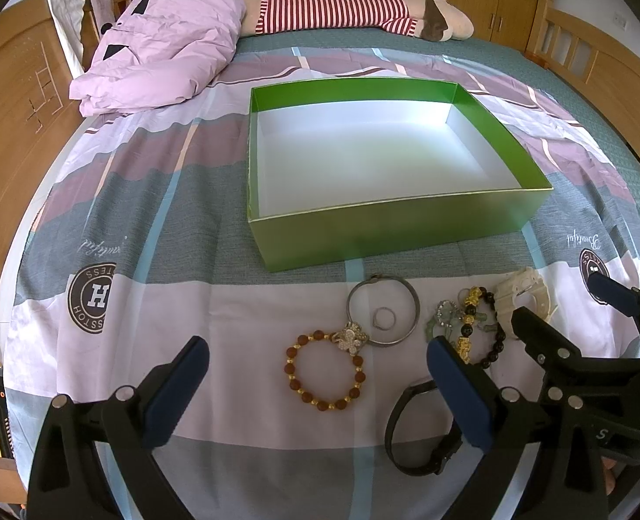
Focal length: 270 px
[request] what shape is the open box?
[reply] it's rectangular, with a flat bottom and low sides.
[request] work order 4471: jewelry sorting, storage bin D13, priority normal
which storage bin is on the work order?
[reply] bin D13
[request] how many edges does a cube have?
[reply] a cube has 12 edges.
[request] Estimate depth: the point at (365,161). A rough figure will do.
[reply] 29 centimetres from the camera.
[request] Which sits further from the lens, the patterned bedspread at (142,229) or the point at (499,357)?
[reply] The patterned bedspread at (142,229) is more distant.
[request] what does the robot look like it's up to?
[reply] probably putting jewelry in a box
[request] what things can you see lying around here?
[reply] green box, bracelets, bangle, black band, ring, bedding
